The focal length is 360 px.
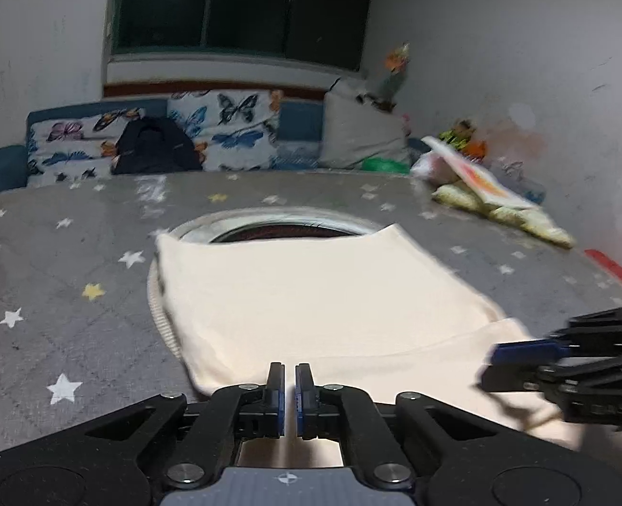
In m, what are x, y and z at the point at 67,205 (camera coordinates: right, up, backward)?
(-0.327, 0.073, -0.396)

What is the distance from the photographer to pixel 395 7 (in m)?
2.338

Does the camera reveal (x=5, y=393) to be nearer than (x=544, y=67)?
Yes

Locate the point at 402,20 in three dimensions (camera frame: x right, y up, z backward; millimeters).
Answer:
(745, 1864, -2319)

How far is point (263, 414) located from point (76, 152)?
176.0cm

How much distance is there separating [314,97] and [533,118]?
1.433 m

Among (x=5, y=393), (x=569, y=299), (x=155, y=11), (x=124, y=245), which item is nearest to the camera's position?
(x=5, y=393)

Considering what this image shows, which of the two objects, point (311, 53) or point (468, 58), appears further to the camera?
point (311, 53)

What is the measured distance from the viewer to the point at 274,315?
259 millimetres

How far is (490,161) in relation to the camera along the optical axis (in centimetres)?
167.1

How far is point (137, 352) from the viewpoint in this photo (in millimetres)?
206

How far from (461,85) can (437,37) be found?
1.471 feet

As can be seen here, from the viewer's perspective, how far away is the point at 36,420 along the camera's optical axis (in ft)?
0.454

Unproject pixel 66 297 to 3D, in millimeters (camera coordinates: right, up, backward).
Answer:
(-199, -32, -238)

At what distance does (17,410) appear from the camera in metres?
0.138

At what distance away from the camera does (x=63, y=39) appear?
4.192 feet

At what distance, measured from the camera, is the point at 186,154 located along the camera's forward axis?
145.8 cm

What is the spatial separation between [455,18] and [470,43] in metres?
0.250

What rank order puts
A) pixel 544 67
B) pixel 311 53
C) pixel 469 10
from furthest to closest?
pixel 311 53
pixel 469 10
pixel 544 67

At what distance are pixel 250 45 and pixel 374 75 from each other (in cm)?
105.1

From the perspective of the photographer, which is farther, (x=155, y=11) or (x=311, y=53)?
(x=311, y=53)

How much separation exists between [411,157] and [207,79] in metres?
1.450

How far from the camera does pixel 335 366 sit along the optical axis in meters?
0.210
